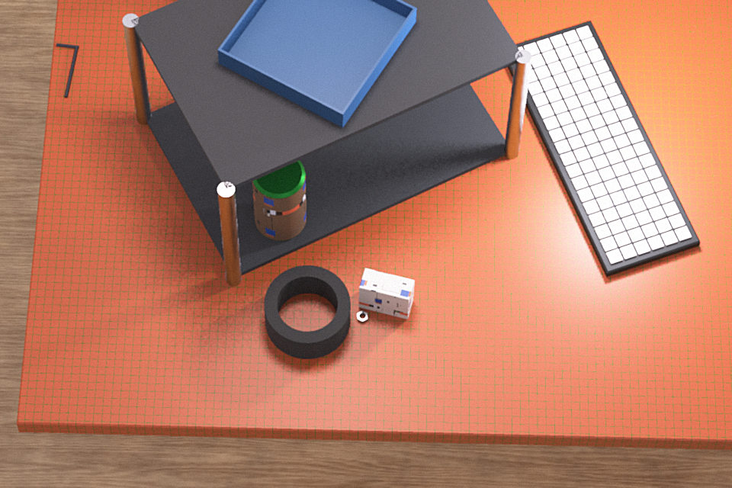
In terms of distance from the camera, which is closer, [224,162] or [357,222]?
[224,162]

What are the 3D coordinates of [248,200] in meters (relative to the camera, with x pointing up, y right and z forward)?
(0.057, -0.152, 3.095)

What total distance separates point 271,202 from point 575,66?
1.586 ft

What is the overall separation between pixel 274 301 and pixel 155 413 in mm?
203

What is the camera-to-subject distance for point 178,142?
3.134m

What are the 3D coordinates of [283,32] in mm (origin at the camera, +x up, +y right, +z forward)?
(259, -101, 2940)

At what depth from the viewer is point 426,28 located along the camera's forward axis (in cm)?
294.8

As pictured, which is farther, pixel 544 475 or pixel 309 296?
pixel 544 475

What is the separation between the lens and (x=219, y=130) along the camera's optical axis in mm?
2878

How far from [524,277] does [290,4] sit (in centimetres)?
45.9

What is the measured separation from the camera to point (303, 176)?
2974mm

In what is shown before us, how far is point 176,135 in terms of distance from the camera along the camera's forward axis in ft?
10.297

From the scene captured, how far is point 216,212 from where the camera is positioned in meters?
3.087

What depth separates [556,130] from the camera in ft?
10.297

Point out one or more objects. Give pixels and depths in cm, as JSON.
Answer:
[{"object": "hex key", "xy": [72, 65], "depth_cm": 319.0}]

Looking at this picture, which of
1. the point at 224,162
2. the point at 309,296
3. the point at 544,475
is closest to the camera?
the point at 224,162

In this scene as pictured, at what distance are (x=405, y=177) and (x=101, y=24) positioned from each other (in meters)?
0.471

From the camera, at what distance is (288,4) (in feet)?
9.706
